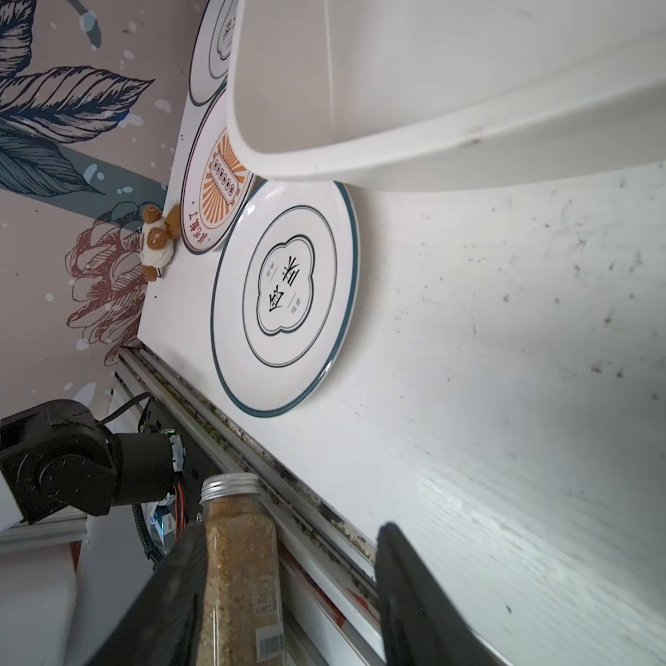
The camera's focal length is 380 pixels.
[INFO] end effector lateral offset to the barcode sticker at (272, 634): Left by 9 mm.
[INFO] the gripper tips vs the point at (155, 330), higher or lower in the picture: Lower.
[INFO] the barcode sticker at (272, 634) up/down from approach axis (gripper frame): Down by 164 mm.
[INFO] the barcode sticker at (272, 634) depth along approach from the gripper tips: 59 mm.
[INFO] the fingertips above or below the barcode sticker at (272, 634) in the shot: Above.
